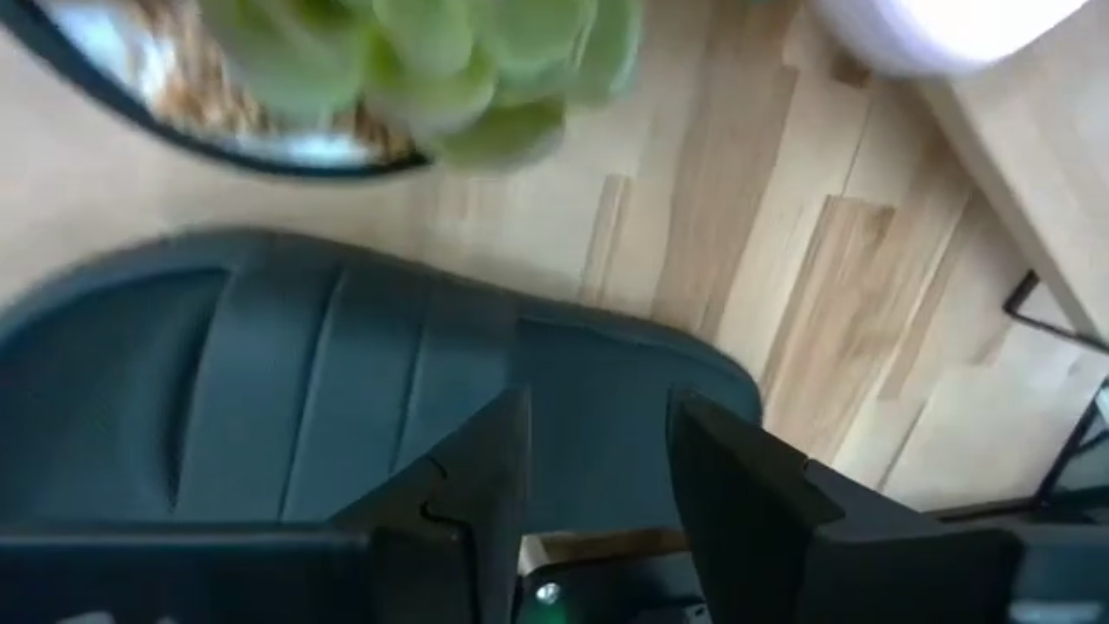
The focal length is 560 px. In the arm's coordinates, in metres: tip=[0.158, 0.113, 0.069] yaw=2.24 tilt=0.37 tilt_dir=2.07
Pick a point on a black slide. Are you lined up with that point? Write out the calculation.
Black slide: at (239, 366)
Spot straight below the gripper: (513, 297)
Gap right in the picture: about -0.070 m
Gap up in the picture: about 0.003 m
Picture right, in the arm's axes = (cos(yaw), sin(yaw)) = (cos(2.24), sin(2.24)) = (-0.620, 0.784)
Picture up, in the arm's axes = (-sin(yaw), cos(yaw)) = (-0.784, -0.620)
Move = gap right * picture right + gap up * picture up = -0.070 * (-0.620, 0.784) + 0.003 * (-0.784, -0.620) = (0.041, -0.057) m
Goal = tip + move = (0.158, 0.113) + (0.041, -0.057) = (0.199, 0.056) m
Length of the move = sqrt(0.041^2 + (-0.057)^2) = 0.070 m
Lined up (within 0.02 m)? 0.070 >= 0.02, so no
